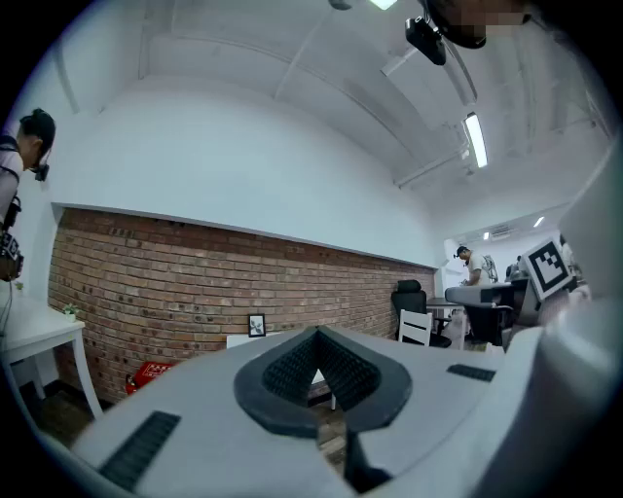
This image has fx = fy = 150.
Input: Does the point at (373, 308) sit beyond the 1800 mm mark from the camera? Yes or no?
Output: no
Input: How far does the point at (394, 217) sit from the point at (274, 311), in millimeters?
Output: 1913 mm
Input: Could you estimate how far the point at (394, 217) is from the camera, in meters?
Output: 1.886 m
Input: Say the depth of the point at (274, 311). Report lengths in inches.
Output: 38.3 in
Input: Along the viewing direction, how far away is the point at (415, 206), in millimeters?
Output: 2519 mm
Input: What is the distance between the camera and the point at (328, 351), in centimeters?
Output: 9.0 cm
